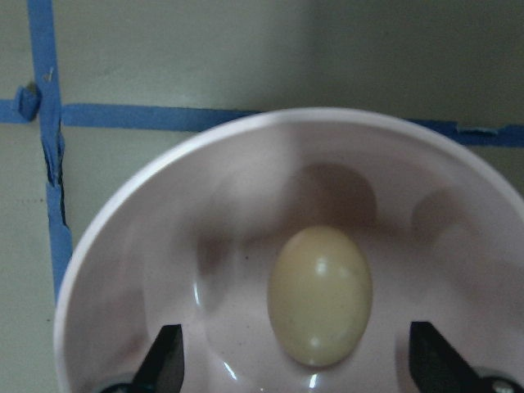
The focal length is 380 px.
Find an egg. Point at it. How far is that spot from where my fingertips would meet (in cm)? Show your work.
Where the fingertips would meet: at (293, 333), depth ~ 16.0 cm
Egg: at (319, 295), depth ~ 14.5 cm
Ahead = object depth - fingertip depth = 14.5 - 16.0 = -1.5 cm
Right of the fingertips ~ 0.9 cm
Down from the fingertips ~ -2.0 cm
Straight-line distance = sqrt(ahead**2 + right**2 + down**2) = sqrt((-1.5)**2 + 0.9**2 + (-2.0)**2) = 2.7 cm
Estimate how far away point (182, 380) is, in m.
0.145
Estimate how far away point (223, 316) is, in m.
0.175
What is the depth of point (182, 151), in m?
0.101
